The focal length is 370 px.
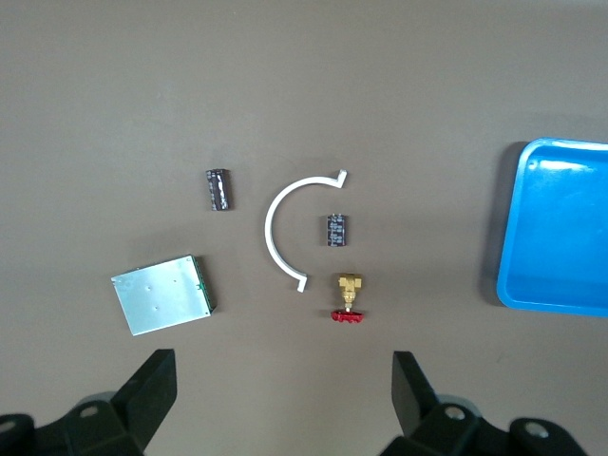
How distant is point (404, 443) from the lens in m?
0.09

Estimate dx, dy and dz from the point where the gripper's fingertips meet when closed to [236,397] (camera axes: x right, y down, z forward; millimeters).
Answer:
(-111, 220, 462)

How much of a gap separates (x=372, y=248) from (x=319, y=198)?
0.12 meters

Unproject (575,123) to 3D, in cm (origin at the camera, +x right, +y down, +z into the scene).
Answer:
(41.5, -16.7, 56.4)

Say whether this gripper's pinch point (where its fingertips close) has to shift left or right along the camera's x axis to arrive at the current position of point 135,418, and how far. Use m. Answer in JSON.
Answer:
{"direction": "left", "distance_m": 0.045}

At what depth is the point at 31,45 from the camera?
54.5cm

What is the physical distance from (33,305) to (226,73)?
19.32 inches

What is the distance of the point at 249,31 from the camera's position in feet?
1.78

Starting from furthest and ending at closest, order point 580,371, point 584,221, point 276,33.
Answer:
point 580,371, point 584,221, point 276,33

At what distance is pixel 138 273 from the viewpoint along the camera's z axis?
0.56 metres

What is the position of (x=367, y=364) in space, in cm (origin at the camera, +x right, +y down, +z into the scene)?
(10.1, 22.2, 61.8)

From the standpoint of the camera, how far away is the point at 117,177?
57.4cm

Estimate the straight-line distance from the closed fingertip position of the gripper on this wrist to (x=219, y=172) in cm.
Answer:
43.3

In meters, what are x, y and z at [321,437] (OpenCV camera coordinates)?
(0.025, 0.358, 0.637)

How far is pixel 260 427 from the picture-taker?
0.63 metres

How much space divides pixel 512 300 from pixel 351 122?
37.3 centimetres

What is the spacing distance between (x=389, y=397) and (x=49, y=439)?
2.003 feet

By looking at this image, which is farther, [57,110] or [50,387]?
[50,387]

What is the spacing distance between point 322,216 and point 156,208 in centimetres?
26.3

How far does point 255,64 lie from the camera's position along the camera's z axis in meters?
0.55

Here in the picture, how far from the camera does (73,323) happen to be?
23.89 inches

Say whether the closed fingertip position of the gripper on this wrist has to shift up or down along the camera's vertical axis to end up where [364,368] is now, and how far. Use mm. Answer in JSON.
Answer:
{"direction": "down", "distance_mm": 167}

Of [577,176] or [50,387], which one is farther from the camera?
[50,387]

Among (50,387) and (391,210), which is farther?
(50,387)

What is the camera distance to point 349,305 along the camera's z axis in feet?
1.89

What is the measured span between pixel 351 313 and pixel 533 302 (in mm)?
287

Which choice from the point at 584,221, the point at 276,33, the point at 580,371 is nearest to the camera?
the point at 276,33
